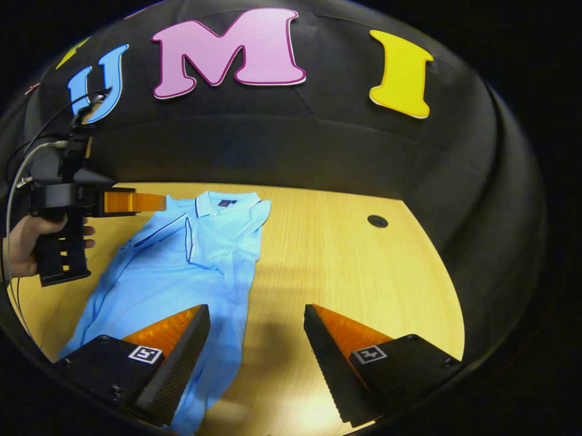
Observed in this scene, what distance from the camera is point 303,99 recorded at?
35.1 cm

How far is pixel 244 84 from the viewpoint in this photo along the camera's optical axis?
316mm

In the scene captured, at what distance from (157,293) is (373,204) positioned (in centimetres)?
51.6

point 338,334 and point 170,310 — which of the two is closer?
point 338,334

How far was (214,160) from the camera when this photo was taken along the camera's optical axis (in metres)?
0.49

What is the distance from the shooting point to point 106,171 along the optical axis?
450 mm

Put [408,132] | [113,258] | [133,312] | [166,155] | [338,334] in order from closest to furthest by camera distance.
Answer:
1. [338,334]
2. [133,312]
3. [113,258]
4. [408,132]
5. [166,155]

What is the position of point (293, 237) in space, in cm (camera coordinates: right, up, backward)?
(0.6, -3.9, -35.2)

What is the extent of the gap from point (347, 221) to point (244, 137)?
32.8cm

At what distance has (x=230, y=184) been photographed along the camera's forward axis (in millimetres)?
562

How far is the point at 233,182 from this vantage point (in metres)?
0.56

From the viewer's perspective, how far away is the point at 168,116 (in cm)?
35.3

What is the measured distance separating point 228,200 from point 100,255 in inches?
13.92

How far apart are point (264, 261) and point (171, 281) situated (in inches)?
5.91

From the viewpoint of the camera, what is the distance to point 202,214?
16.71 inches

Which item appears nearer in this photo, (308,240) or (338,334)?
(338,334)

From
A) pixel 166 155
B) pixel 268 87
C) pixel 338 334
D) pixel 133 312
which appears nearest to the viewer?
pixel 338 334

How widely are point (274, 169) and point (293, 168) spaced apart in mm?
54

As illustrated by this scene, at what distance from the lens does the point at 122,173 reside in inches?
19.55

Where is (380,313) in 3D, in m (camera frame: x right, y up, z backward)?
(0.131, -0.147, -0.219)

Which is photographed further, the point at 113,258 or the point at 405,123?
the point at 405,123

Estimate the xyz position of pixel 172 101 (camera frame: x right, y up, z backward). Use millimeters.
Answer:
(-264, 326, -319)

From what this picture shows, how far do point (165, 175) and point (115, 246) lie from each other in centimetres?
34.3
